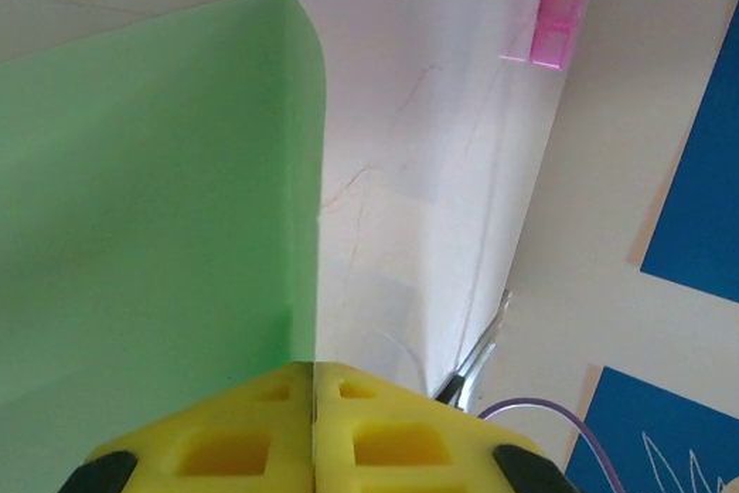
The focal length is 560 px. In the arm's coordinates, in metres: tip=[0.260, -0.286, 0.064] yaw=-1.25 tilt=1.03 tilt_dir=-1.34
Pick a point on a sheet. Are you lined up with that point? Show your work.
Sheet: at (106, 227)
Going straight down, the gripper lands at: (119, 295)
Offset right in the image ≈ 0.000 m
Offset up in the image ≈ 0.017 m
Image right, in the arm's axes = (cos(yaw), sin(yaw)) = (cos(-1.25), sin(-1.25)) = (0.315, -0.949)
Image up, in the arm's axes = (-sin(yaw), cos(yaw)) = (0.949, 0.315)
Move = offset right × image right + offset up × image up = 0.000 × (0.315, -0.949) + 0.017 × (0.949, 0.315) = (0.016, 0.005) m
New position = tip + move = (0.260, -0.286) + (0.016, 0.005) = (0.276, -0.281) m
Distance to move = √(0.016² + 0.005²) = 0.017 m
Lined up (within 0.02 m)? 0.017 < 0.02, so yes
